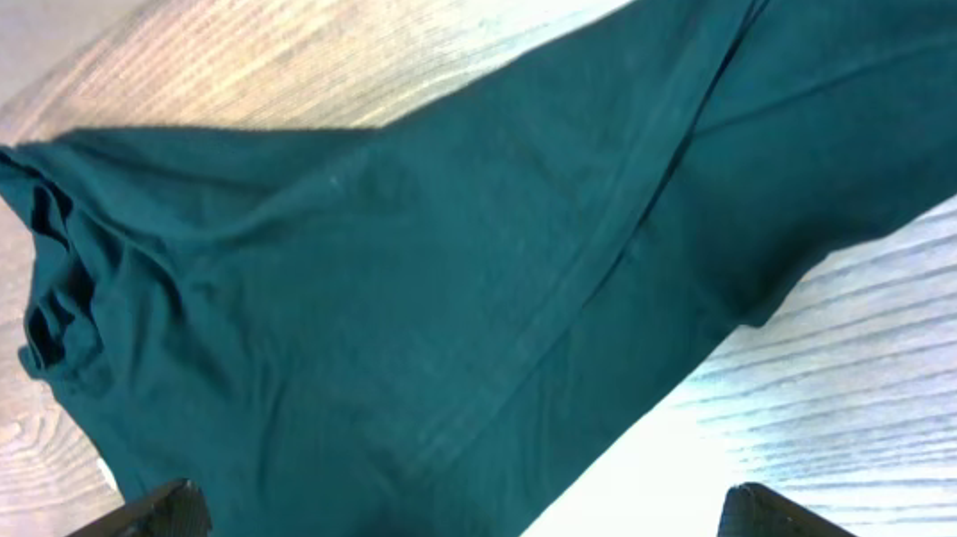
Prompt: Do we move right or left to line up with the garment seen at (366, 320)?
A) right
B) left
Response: B

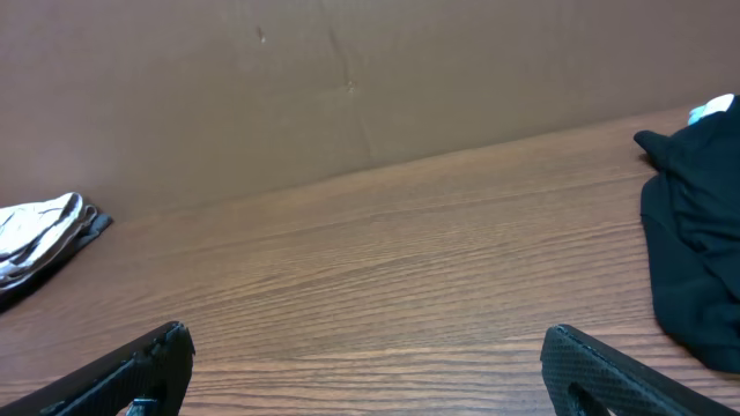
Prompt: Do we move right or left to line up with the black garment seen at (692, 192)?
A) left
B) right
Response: B

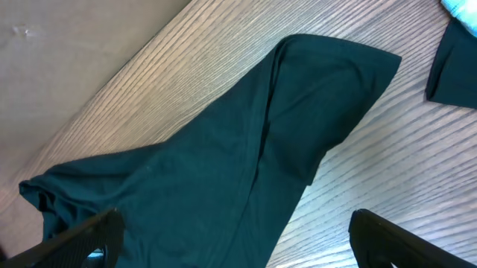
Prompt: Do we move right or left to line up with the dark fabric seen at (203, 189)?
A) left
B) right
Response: A

